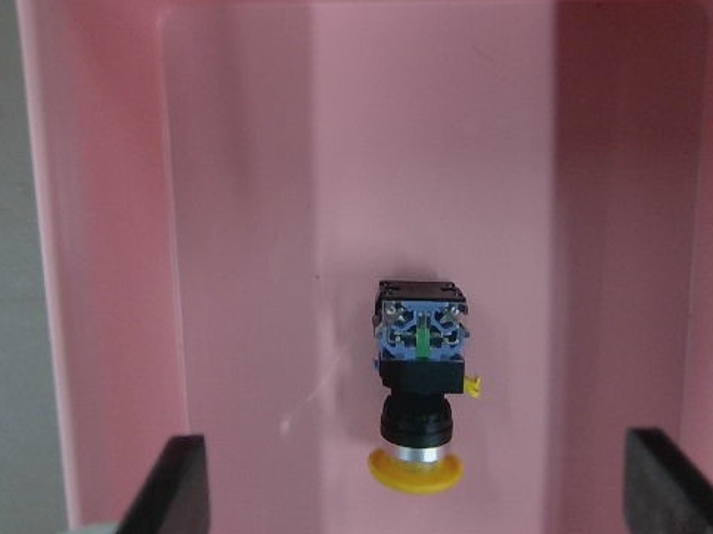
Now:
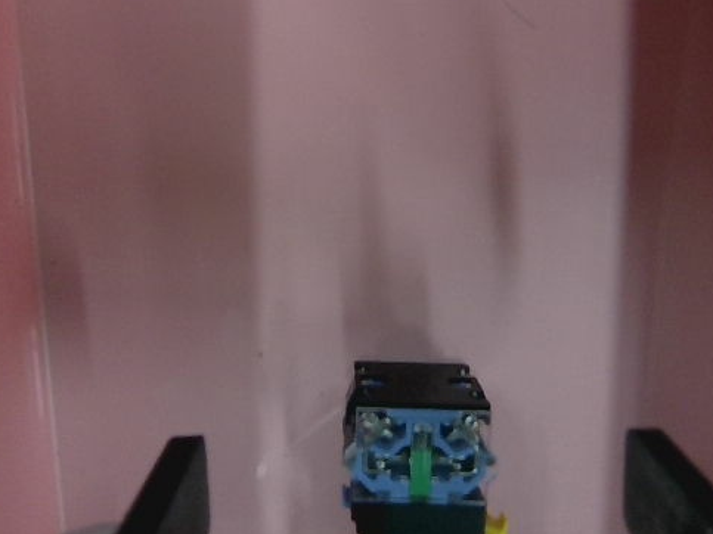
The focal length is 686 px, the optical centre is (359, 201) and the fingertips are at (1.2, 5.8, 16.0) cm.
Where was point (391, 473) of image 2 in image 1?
[404, 342]
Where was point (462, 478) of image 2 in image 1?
[449, 346]
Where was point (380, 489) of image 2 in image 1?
[397, 352]
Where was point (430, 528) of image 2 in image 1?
[429, 377]
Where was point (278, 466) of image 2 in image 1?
[329, 353]
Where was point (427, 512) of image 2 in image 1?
[427, 367]
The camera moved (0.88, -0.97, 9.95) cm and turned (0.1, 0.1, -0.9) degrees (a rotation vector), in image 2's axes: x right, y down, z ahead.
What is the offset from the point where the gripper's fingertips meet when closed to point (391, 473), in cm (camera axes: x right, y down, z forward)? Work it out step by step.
Match in image 1: (404, 342)
Lens distortion: small
Corrected for the turn = (404, 342) rotated by (-0.1, -0.1, 0.9) degrees = (401, 344)
Disparity in y = 344 − 473 = -129 px
Pixels from centre = 344 − 201 = 143 px
Depth = (focal length × move down − pixels from centre × move ahead) / disparity = (686 × (-0.97) − 143 × 9.95) / (-129) = (-665.42 − 1422.85) / (-129) = -2088.27 / (-129) = 16.2 cm
Right of the camera = (x − centre x) × depth / focal length = (391 − 359) × 16.2 / 686 = 0.8 cm
Down from the camera = (y − centre y) × depth / focal length = (473 − 201) × 16.2 / 686 = 6.4 cm
Offset = (right, down, depth) − fingertips = (0.8, 6.4, 16.2) − (1.2, 5.8, 16.0) = (-0.4, 0.6, 0.2) cm
Is that point where the fingertips would close? yes
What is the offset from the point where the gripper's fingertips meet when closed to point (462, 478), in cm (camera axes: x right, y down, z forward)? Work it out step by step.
Match in image 1: (449, 346)
Lens distortion: small
Corrected for the turn = (449, 346) rotated by (-0.1, -0.1, 0.9) degrees = (446, 349)
Disparity in y = 349 − 478 = -129 px
Pixels from centre = 349 − 201 = 148 px
Depth = (focal length × move down − pixels from centre × move ahead) / disparity = (686 × (-0.97) − 148 × 9.95) / (-129) = (-665.42 − 1472.6) / (-129) = -2138.02 / (-129) = 16.6 cm
Right of the camera = (x − centre x) × depth / focal length = (462 − 359) × 16.6 / 686 = 2.5 cm
Down from the camera = (y − centre y) × depth / focal length = (478 − 201) × 16.6 / 686 = 6.7 cm
Offset = (right, down, depth) − fingertips = (2.5, 6.7, 16.6) − (1.2, 5.8, 16.0) = (1.3, 0.9, 0.6) cm
Is that point where the fingertips would close? maybe
